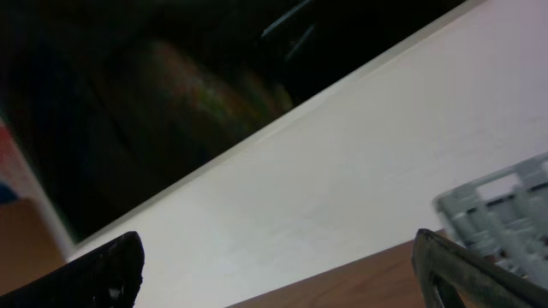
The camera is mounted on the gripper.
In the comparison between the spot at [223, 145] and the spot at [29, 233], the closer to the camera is the spot at [223, 145].
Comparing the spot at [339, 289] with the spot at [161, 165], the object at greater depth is the spot at [161, 165].
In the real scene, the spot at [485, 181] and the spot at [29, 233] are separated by 126.8cm, point to point.
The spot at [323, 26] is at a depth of 61.4cm.
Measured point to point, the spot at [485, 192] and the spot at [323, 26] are 45.1cm apart.
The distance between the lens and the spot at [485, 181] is 45.6cm.
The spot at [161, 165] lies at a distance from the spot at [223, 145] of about 23.2cm.
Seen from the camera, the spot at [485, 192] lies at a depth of 45.9cm.
